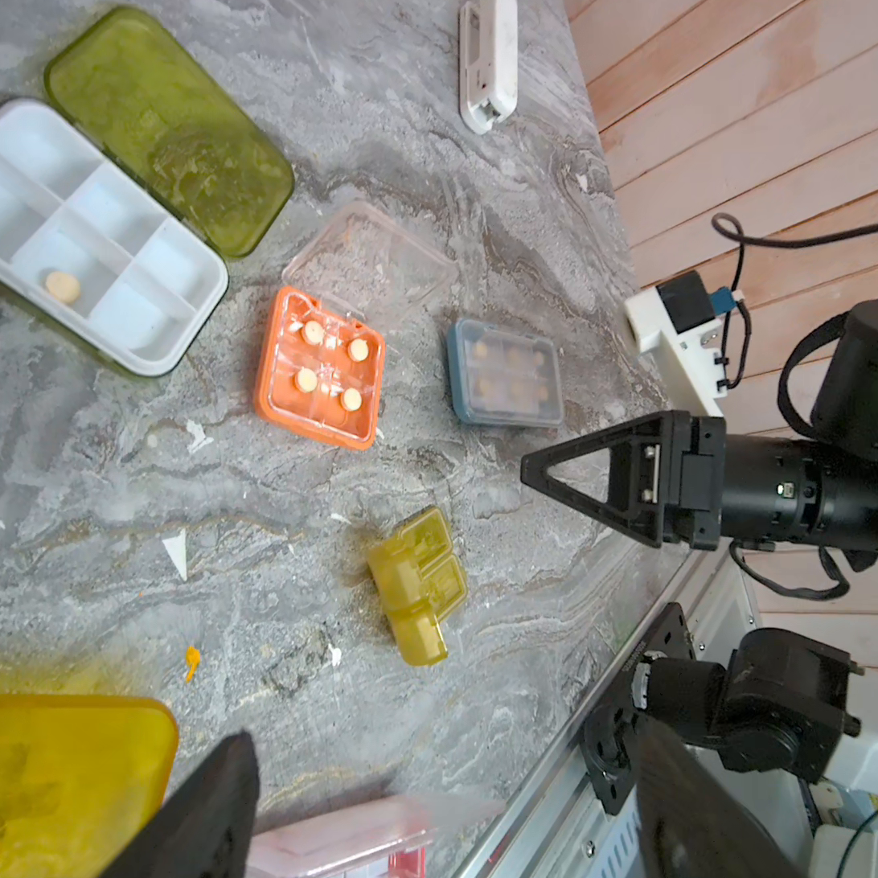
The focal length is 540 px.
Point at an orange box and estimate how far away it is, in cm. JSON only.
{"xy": [311, 411], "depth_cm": 26.8}
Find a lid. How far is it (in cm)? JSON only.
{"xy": [129, 86], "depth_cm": 24.4}
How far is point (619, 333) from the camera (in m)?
0.548
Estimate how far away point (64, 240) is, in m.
0.202
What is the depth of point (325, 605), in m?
0.275
